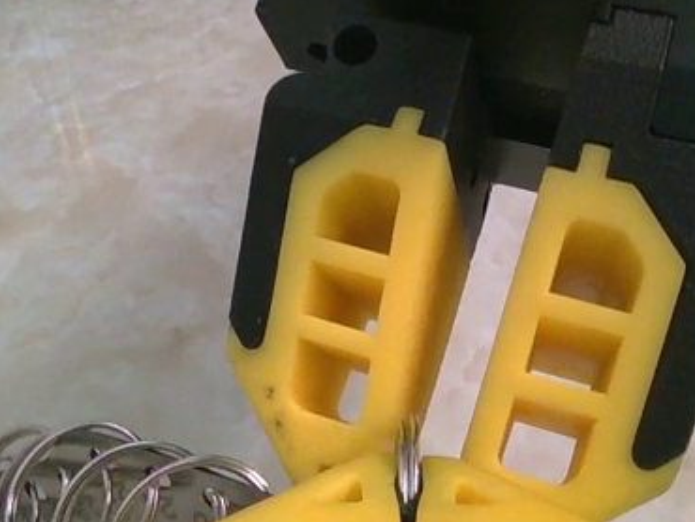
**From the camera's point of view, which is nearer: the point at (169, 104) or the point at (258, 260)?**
The point at (258, 260)

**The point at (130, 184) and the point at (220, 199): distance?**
About 2.0 inches

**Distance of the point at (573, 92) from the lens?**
About 3.5 inches

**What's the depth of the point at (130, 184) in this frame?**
About 15.4 inches

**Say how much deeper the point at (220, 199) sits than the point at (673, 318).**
About 11.5 inches

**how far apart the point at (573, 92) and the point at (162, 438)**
About 8.5 inches

